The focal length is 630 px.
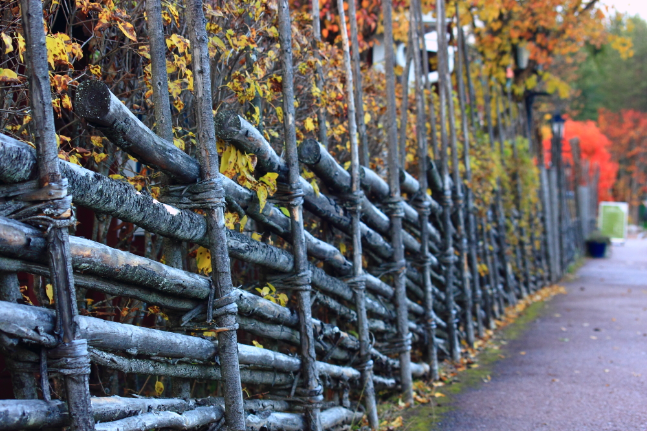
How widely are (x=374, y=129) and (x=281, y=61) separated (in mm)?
2561

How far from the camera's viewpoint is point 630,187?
47188 mm

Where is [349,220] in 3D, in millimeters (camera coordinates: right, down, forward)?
(164, 33, 4023)

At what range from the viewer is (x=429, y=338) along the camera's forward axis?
5.59 m

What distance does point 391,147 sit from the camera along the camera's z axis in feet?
15.1

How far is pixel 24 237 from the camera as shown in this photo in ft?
6.28

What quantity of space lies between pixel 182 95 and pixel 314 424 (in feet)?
6.43

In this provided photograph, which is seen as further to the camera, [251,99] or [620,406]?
[620,406]

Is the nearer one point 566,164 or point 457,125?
point 457,125

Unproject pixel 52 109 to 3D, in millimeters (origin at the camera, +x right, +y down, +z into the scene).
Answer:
(-839, -328, 1943)

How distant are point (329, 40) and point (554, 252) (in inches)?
305

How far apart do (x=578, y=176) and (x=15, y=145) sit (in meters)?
23.1

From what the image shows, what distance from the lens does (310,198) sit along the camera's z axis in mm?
3646

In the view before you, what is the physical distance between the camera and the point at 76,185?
2.12m

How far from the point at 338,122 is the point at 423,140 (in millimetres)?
1168

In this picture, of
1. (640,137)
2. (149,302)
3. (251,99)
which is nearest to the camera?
(149,302)

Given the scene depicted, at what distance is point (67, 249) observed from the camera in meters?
1.96

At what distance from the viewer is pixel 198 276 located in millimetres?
2650

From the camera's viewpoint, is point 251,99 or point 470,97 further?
point 470,97

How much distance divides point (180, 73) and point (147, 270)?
121 cm

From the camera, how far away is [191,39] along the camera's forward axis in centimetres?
264

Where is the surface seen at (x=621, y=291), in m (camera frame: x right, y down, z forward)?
(5.34, 1.37, 11.27)

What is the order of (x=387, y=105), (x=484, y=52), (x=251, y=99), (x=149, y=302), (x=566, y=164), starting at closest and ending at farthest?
(x=149, y=302)
(x=251, y=99)
(x=387, y=105)
(x=484, y=52)
(x=566, y=164)
